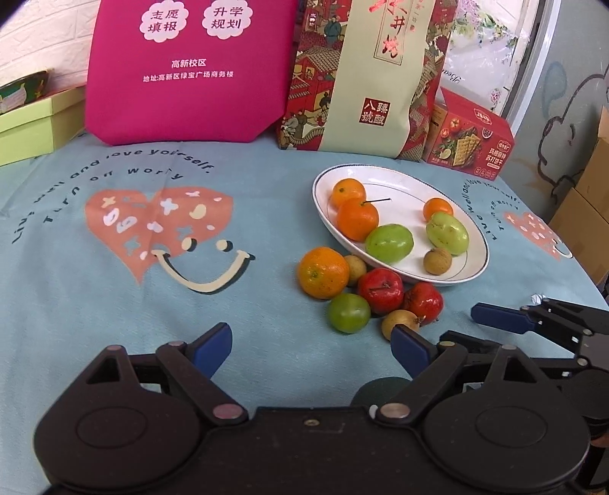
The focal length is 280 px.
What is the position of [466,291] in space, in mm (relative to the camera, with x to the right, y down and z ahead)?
(153, 30, 250)

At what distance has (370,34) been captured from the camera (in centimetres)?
28.1

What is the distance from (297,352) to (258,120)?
1.064 feet

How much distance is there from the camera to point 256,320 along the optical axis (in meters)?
0.18

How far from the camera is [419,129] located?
41.3cm

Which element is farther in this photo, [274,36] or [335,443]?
[274,36]

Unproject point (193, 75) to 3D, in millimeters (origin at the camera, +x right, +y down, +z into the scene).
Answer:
(-158, -247, 296)

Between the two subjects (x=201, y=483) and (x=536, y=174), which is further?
(x=536, y=174)

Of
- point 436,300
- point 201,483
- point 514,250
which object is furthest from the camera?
point 514,250

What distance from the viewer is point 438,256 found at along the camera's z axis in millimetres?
243

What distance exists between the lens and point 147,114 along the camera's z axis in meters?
0.30

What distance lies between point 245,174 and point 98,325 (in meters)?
0.23

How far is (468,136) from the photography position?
0.45 meters

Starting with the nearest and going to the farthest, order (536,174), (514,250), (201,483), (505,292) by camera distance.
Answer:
(201,483), (505,292), (514,250), (536,174)

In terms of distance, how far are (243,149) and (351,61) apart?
0.19m

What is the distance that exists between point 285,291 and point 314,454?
160 mm

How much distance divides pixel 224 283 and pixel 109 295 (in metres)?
0.09

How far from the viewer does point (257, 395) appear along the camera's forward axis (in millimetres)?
142

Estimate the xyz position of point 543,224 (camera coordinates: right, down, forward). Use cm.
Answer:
(48.5, -7.6, 44.3)

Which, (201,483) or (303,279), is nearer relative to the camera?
(201,483)

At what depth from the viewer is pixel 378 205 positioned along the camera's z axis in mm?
323

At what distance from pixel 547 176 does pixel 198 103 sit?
120.0 centimetres

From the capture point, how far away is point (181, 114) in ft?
1.05
